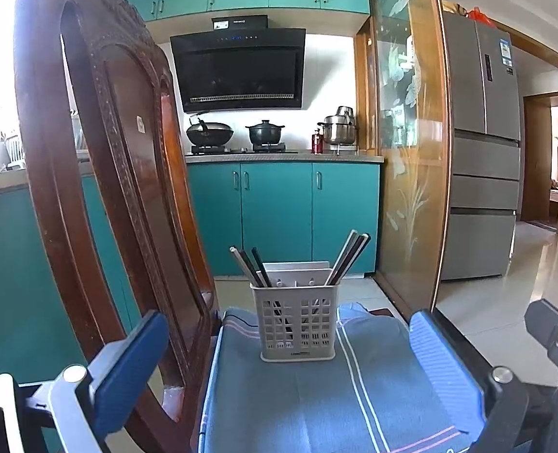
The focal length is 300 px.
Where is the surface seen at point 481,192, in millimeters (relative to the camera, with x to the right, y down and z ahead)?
(1313, -223, 1601)

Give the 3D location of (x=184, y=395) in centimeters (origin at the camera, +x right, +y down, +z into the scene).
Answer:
(-11.4, 20.0, 30.1)

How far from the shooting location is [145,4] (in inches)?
59.27

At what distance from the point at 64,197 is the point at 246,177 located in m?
1.59

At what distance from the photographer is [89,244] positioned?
19.5 centimetres

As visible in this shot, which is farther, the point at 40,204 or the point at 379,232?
the point at 379,232

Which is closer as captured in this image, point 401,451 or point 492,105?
point 401,451

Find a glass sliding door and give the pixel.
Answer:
[407,158]

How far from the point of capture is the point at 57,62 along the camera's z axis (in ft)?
0.52

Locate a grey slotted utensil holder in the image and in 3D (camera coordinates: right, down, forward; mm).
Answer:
(298, 323), at (32, 163, 482)

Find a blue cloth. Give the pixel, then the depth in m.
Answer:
(316, 420), 0.359 m

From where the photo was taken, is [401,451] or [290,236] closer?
[401,451]

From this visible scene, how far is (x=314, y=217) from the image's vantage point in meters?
1.79

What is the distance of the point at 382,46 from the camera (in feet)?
5.16

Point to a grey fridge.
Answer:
(485, 149)

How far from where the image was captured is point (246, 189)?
175.4cm

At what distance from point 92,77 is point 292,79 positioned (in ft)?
6.37

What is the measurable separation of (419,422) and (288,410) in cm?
19.5

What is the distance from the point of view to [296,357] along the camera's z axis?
0.50 metres

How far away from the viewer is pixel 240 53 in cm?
176.5

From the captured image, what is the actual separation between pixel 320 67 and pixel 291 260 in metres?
1.51
